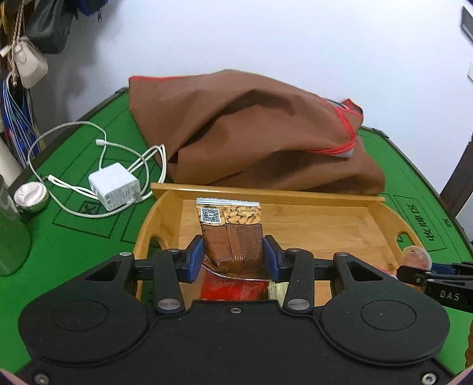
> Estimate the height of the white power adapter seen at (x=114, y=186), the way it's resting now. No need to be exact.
approx. 3 cm
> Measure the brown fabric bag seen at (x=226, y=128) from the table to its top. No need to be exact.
approx. 14 cm
